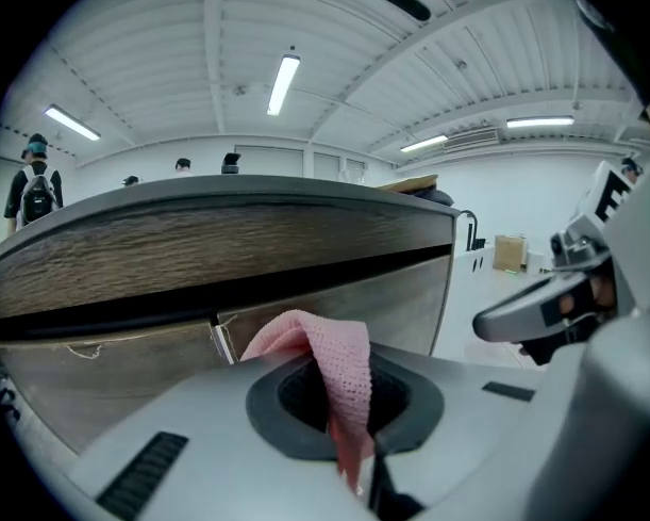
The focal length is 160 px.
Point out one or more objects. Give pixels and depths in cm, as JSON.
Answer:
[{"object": "wood-grain cabinet doors", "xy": [340, 300], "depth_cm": 15.2}]

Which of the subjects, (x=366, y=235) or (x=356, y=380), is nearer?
(x=356, y=380)

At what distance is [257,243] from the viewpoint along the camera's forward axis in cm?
10.3

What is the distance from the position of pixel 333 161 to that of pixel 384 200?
4.40m

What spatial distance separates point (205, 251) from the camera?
3.46 inches

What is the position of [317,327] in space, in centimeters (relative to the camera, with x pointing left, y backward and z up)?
(0.4, -8.1, -3.5)

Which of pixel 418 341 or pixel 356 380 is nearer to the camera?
pixel 356 380

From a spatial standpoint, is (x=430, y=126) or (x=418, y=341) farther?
(x=430, y=126)

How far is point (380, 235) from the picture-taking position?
157 mm

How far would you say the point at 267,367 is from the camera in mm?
66

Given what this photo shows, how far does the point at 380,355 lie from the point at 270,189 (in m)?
0.12

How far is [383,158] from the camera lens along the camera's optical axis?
4.00 meters

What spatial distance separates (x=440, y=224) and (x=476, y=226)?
1.14 metres

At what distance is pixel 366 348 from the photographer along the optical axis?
3.02 inches

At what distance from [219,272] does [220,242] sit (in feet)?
0.06

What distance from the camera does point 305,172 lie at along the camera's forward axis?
3512mm

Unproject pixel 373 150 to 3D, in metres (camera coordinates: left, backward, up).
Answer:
(-1.245, -3.624, 2.876)

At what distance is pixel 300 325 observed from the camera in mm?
87
